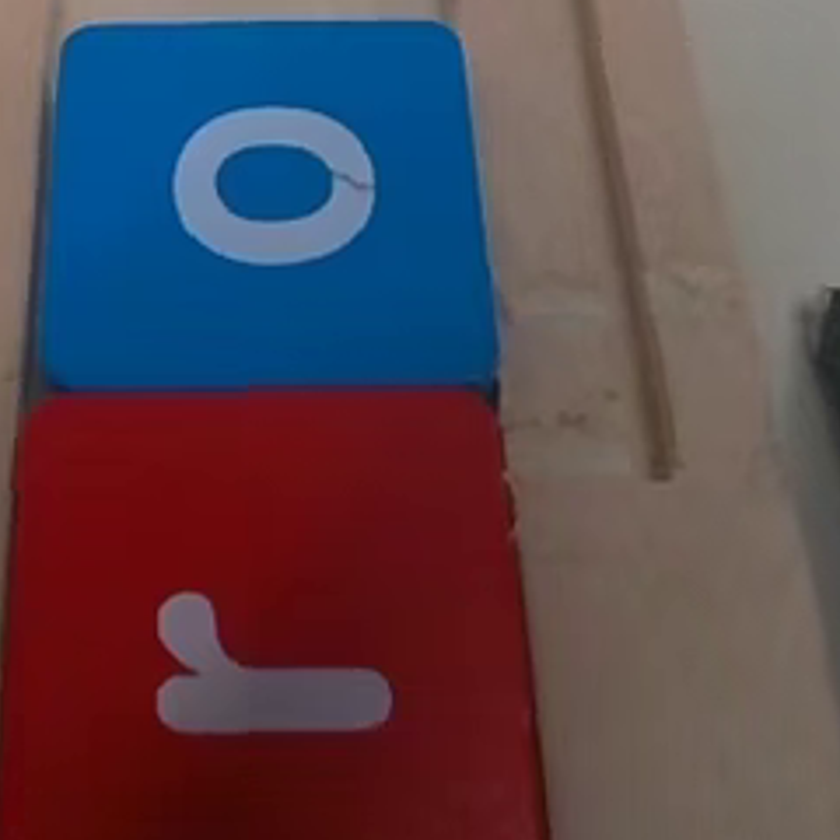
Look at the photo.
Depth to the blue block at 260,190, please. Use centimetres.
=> 9.8cm
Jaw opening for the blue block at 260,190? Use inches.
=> 1.2in
